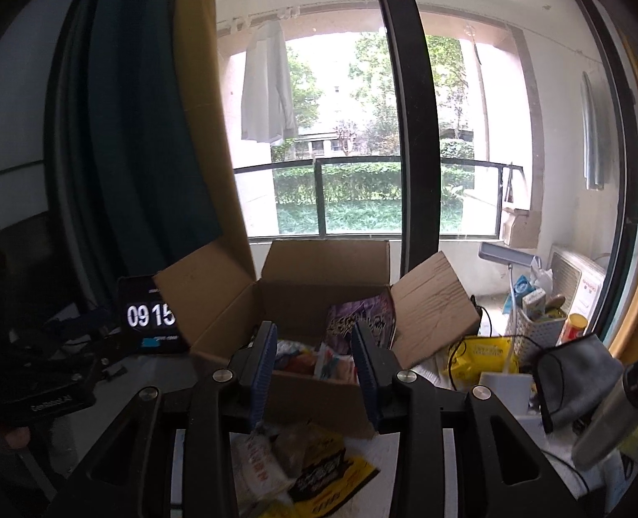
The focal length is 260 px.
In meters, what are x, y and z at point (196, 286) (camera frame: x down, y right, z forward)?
(0.043, -0.194, 0.373)

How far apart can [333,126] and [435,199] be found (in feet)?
4.963

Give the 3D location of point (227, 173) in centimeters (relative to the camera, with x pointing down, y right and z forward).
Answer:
(-15.3, -16.0, 41.6)

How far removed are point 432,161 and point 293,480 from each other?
0.548 m

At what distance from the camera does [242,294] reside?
46.9 cm

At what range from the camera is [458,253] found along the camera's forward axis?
1.757 meters

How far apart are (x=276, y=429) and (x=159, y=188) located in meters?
0.473

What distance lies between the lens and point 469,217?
1842 mm

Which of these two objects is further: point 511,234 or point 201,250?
point 511,234

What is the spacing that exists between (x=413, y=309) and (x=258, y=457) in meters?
0.277

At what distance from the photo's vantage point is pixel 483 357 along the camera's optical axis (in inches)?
12.84

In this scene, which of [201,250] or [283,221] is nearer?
[201,250]

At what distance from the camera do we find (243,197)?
80.43 inches

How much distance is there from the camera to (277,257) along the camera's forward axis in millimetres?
551

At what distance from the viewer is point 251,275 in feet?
1.682

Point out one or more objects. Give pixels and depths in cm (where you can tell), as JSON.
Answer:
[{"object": "black-and-yellow packet", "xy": [330, 483]}, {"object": "yellow bag", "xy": [486, 354], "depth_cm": 32.8}, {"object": "white basket", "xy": [533, 334]}, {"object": "white cloth", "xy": [384, 454], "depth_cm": 26.4}]

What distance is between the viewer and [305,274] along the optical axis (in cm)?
51.0

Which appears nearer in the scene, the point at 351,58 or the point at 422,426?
the point at 422,426
